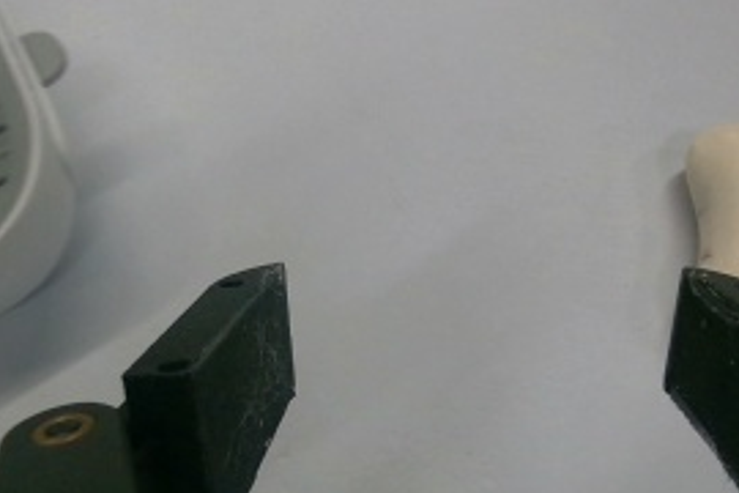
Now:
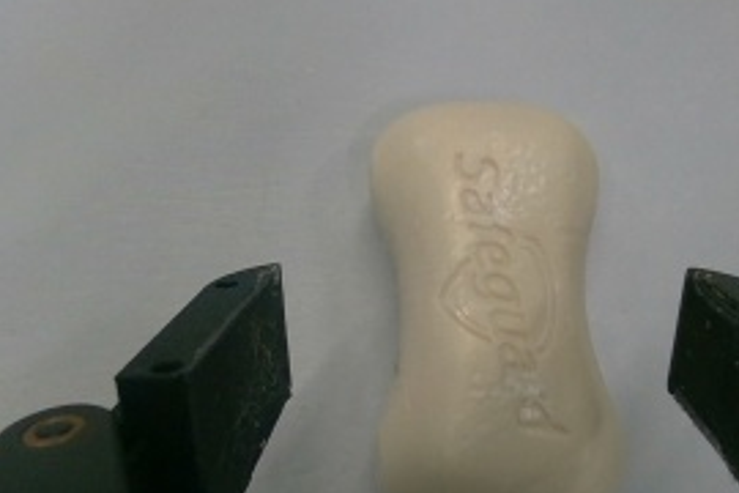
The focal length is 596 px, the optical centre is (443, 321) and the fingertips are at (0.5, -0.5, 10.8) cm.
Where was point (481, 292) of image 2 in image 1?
out of view
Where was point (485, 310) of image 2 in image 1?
out of view
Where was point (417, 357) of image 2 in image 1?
[727, 245]
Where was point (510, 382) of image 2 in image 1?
out of view
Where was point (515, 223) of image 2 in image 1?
out of view
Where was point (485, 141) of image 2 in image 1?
out of view
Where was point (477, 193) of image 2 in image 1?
out of view
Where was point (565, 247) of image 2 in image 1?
out of view
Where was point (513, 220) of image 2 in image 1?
out of view
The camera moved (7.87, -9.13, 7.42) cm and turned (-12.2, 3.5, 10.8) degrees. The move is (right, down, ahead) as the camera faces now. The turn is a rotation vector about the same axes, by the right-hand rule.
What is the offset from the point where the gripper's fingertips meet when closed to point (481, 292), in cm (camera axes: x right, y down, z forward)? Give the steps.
Match in image 1: out of view, so can't triangulate
Depth by eye ≈ 11.7 cm
Right of the camera = (x − centre x) × depth ÷ focal length = (481 − 443) × 11.7 ÷ 596 = 0.7 cm
Down from the camera = (y − centre y) × depth ÷ focal length = (292 − 321) × 11.7 ÷ 596 = -0.6 cm
From the fingertips = (right, down, depth) − fingertips = (0.7, -0.6, 11.7) − (0.5, -0.5, 10.8) = (0.2, -0.1, 0.9) cm
Would the fingertips close on that exact spot? maybe
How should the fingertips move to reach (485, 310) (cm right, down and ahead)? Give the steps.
Match in image 1: out of view, so can't triangulate
Depth by eye ≈ 11.6 cm
Right of the camera = (x − centre x) × depth ÷ focal length = (485 − 443) × 11.6 ÷ 596 = 0.8 cm
Down from the camera = (y − centre y) × depth ÷ focal length = (310 − 321) × 11.6 ÷ 596 = -0.2 cm
From the fingertips = (right, down, depth) − fingertips = (0.8, -0.2, 11.6) − (0.5, -0.5, 10.8) = (0.3, 0.3, 0.8) cm
Would the fingertips close on that exact spot? maybe
